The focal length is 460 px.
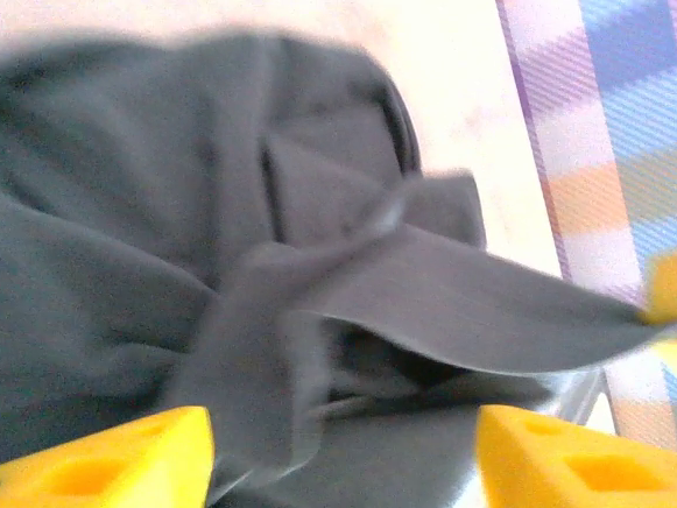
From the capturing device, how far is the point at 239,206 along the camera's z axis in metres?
0.201

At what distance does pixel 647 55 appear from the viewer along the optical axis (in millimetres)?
548

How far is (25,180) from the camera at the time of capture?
16.4 centimetres

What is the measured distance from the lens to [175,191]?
20.4cm

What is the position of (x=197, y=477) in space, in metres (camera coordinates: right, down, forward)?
(-0.027, 0.043, 0.086)

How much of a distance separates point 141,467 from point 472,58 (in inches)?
20.59

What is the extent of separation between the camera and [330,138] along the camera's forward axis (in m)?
0.267

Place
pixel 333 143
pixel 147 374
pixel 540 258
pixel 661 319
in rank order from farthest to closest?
pixel 540 258 > pixel 333 143 > pixel 147 374 > pixel 661 319

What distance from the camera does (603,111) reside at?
59.1cm

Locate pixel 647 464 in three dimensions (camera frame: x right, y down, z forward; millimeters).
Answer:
(45, 31, 66)

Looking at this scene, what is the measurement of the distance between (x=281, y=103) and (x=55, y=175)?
126 mm

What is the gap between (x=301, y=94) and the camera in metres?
0.263

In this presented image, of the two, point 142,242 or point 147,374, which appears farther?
point 142,242

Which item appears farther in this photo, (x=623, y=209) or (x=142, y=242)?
(x=623, y=209)

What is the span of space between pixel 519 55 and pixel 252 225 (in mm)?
587

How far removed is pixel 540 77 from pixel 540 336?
1.966 ft

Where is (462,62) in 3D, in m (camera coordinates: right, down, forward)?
(0.129, -0.200, 0.477)

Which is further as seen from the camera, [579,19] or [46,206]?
[579,19]

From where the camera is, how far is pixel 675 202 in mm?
566

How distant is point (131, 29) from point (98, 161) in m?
0.079

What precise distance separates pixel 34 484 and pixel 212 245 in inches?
5.76

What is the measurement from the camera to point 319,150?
259 millimetres

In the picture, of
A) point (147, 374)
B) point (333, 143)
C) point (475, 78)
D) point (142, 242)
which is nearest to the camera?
point (147, 374)
